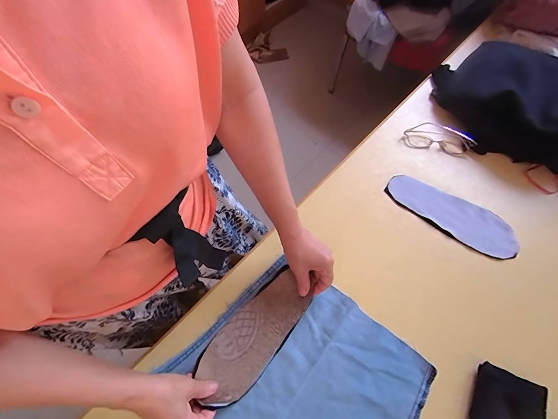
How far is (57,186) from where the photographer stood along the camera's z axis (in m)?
0.159

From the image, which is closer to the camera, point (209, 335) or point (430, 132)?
point (209, 335)

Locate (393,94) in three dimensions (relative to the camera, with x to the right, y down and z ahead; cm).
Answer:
(44.3, -44.5, 110.9)

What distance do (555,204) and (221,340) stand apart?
0.623 m

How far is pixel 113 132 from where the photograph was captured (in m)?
0.168

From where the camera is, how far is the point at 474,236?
484mm

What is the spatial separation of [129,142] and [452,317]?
0.491m

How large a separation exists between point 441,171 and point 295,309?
36.7 centimetres

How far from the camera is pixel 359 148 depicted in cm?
55.6

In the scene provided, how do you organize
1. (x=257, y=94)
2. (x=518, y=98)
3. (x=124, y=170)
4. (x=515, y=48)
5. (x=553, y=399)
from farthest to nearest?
(x=515, y=48) → (x=518, y=98) → (x=553, y=399) → (x=257, y=94) → (x=124, y=170)

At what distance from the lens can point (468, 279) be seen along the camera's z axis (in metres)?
0.463

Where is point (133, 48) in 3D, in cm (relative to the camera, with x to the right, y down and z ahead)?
(-8.0, -8.8, 15.7)

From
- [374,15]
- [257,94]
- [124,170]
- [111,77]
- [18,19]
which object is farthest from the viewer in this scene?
[374,15]

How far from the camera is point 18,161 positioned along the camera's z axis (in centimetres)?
13.9

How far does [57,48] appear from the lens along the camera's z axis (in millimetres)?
132

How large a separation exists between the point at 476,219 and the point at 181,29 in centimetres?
52.4

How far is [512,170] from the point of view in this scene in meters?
0.539

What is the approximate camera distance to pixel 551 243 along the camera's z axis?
18.83 inches

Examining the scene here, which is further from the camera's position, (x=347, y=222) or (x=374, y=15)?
(x=374, y=15)

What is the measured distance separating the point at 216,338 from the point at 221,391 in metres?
0.068

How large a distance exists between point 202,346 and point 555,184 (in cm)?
67.4

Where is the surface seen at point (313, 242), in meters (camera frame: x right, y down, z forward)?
(0.049, 0.047, 0.412)

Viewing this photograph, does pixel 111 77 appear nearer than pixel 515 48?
Yes
